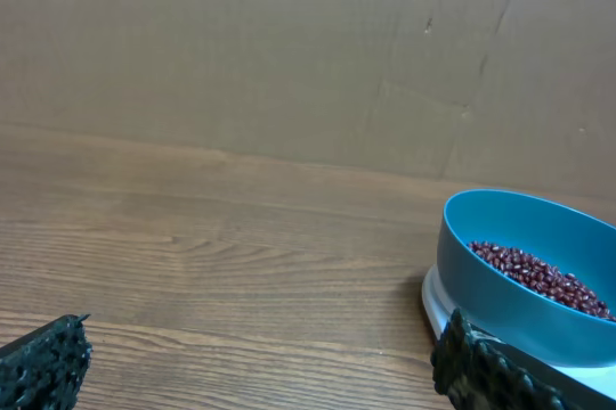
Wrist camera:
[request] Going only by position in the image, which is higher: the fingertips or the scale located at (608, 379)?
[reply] The fingertips.
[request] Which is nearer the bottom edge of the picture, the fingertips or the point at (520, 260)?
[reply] The fingertips.
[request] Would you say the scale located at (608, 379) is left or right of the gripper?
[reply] Right.
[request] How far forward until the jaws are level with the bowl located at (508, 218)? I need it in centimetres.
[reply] 24.7 cm.
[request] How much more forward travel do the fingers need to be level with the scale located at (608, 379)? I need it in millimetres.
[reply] 121 mm.
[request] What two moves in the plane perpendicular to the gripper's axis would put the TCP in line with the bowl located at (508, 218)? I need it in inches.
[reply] Right 9.2 in and down 3.8 in.
